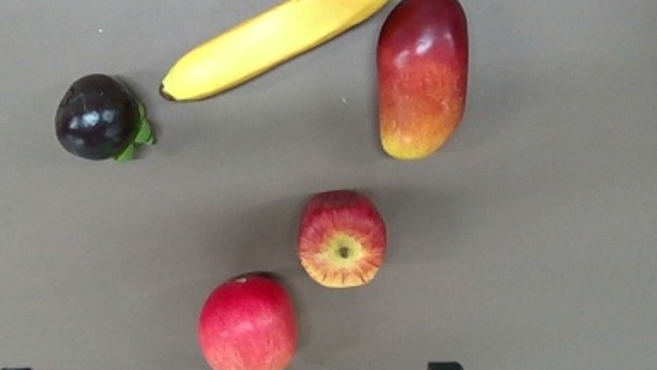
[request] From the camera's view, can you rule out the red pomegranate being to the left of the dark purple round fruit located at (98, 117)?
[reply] Yes.
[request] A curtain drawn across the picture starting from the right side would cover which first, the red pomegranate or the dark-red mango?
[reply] The dark-red mango.
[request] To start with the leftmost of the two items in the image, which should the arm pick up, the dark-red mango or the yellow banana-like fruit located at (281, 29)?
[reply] The yellow banana-like fruit.
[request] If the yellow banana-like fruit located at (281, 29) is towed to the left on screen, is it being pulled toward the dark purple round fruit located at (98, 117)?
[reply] Yes.
